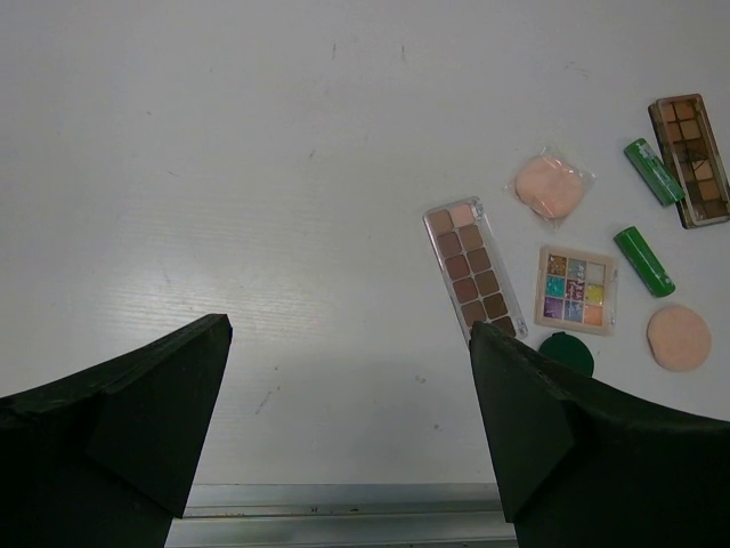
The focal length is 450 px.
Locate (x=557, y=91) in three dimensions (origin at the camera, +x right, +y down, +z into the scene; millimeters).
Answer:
(185, -180, 429)

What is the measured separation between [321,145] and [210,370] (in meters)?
0.29

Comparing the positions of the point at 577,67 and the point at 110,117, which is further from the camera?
the point at 577,67

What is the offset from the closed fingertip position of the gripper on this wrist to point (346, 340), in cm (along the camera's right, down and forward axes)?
(-0.9, 3.5, 21.9)

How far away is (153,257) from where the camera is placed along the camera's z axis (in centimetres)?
35.9

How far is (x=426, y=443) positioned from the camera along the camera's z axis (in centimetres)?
36.6

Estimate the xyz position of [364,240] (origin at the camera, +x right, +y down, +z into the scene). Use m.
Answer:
(-0.001, -0.032, 0.383)

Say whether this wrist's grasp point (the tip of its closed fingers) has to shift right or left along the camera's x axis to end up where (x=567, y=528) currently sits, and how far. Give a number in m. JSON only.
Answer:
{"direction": "right", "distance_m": 0.043}

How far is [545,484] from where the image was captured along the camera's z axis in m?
0.09

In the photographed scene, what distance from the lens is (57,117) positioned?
36.5 centimetres

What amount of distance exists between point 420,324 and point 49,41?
1.289 ft

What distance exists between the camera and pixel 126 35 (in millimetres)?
383

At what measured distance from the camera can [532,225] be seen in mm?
404

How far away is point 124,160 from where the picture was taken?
36.7 centimetres

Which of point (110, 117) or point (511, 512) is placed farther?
point (110, 117)

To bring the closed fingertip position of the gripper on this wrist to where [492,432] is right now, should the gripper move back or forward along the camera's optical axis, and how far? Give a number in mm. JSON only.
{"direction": "back", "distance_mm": 26}

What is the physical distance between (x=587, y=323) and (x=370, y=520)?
0.824 ft

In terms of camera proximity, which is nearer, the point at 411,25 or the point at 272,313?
the point at 272,313

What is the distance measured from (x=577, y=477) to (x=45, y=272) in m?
0.40

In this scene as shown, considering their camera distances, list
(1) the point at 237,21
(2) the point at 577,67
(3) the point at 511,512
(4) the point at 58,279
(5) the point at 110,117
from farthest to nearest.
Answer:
1. (2) the point at 577,67
2. (1) the point at 237,21
3. (5) the point at 110,117
4. (4) the point at 58,279
5. (3) the point at 511,512

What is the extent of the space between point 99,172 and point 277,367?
0.21 meters

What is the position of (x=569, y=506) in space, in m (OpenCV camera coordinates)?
(0.036, 0.040, 0.077)

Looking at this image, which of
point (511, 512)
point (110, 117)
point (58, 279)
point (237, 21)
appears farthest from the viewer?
point (237, 21)

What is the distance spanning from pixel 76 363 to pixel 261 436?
0.15 m

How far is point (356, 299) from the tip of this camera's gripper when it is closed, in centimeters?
22.5

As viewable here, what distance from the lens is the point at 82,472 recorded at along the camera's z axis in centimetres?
7.4

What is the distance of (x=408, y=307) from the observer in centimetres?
37.9
